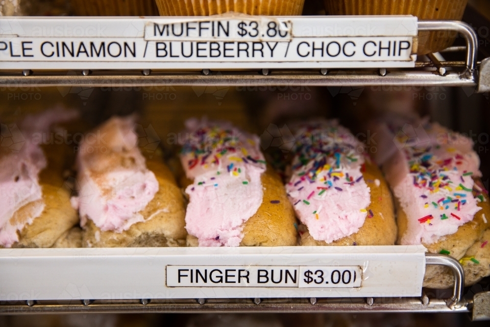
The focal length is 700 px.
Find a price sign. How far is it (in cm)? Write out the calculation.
Location: (330, 276)
Edges: (301, 277), (361, 276)
Span in the image = √((361 - 301)² + (277 - 276)²) = 60 px
Physical span ≈ 3.6 cm
Distance = focal length × physical span / span in the image = 700 × 3.6 / 60 = 42.0 cm
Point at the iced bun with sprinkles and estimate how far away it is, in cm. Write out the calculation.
Location: (232, 189)
Edges: (192, 119), (263, 244)
Span in the image = √((263 - 192)² + (244 - 119)²) = 144 px
Physical span ≈ 9.2 cm
Distance = focal length × physical span / span in the image = 700 × 9.2 / 144 = 44.7 cm
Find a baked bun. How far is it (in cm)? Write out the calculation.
Location: (127, 193)
Edges: (98, 128), (154, 246)
Span in the image = √((154 - 98)² + (246 - 128)²) = 131 px
Physical span ≈ 8.3 cm
Distance = focal length × physical span / span in the image = 700 × 8.3 / 131 = 44.4 cm
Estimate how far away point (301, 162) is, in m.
0.49
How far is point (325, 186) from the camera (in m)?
0.46
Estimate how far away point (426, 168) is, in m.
0.47
